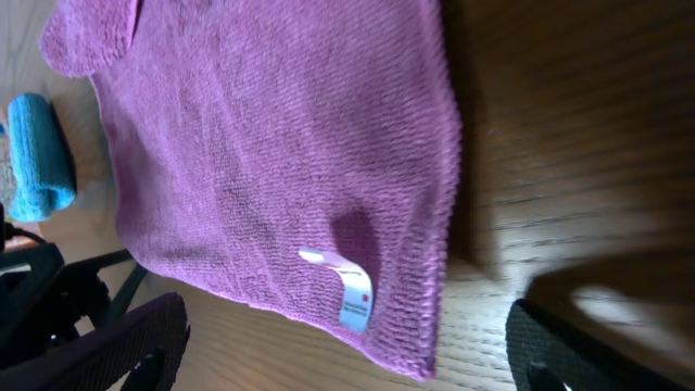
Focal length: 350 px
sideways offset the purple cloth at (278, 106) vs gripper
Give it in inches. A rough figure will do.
Left: 1 inch
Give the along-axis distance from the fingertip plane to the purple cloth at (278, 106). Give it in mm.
Approx. 72 millimetres
